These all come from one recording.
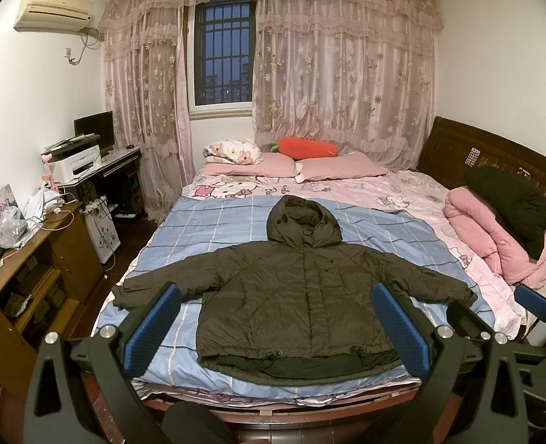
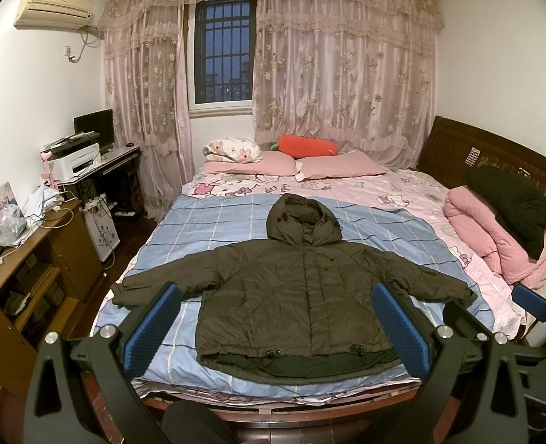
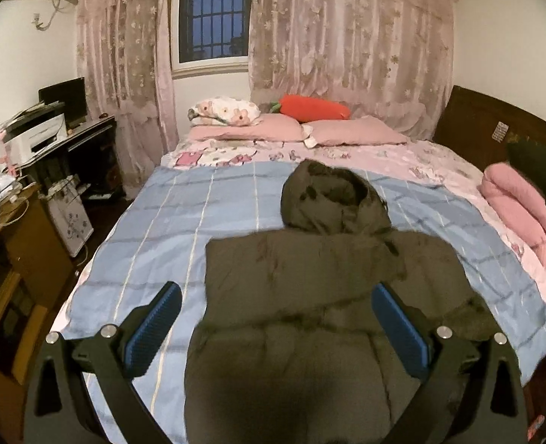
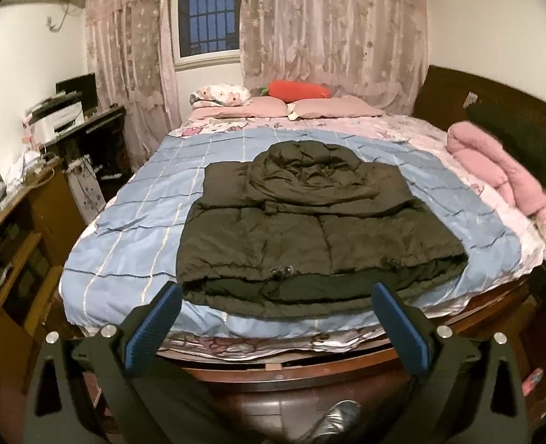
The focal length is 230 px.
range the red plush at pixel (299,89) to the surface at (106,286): 1.76 meters
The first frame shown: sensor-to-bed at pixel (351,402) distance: 0.53 meters
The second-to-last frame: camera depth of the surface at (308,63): 1.31 meters
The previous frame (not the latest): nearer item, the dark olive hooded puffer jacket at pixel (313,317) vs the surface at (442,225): the dark olive hooded puffer jacket at pixel (313,317)
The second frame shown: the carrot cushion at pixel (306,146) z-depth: 1.80 meters
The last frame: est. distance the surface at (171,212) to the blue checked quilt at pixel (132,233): 0.12 meters
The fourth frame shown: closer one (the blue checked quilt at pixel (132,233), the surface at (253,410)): the blue checked quilt at pixel (132,233)
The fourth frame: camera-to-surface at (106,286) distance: 0.38 meters
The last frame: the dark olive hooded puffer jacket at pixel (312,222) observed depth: 0.52 meters
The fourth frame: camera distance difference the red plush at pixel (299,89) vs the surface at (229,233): 1.12 meters
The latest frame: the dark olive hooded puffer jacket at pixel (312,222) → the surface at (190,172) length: 0.49 meters
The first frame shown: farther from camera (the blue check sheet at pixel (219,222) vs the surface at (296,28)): the surface at (296,28)
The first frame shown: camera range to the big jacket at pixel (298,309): 0.62 meters
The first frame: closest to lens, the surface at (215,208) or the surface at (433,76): the surface at (215,208)
